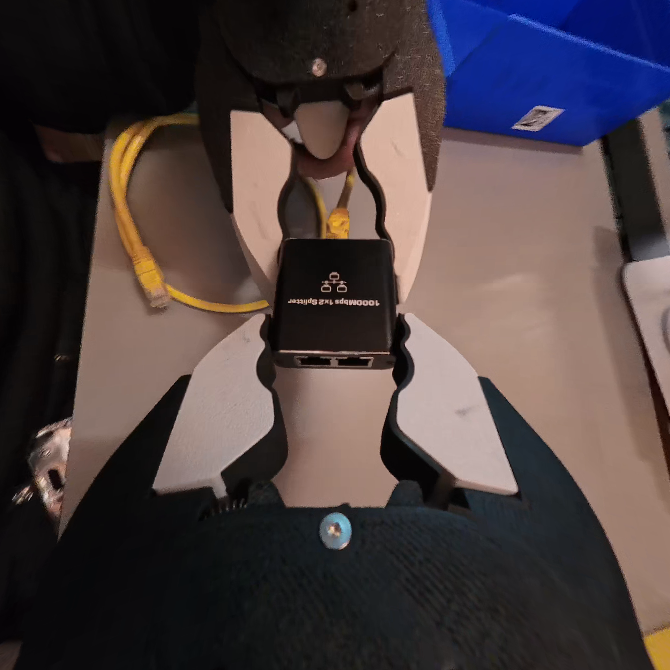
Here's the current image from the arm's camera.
The box located at (333, 297) — depth? Measure in inches. Roughly is fine. Write numbers in words. five inches
Could you figure out which of the plugged connector located at (339, 223) and the blue bin located at (543, 72) is farther away? the blue bin
Compare pixel (366, 189) with pixel (517, 484): which one is closer to the camera? pixel (517, 484)
Depth-wise, pixel (468, 45) or pixel (44, 463): which comes first? pixel (44, 463)
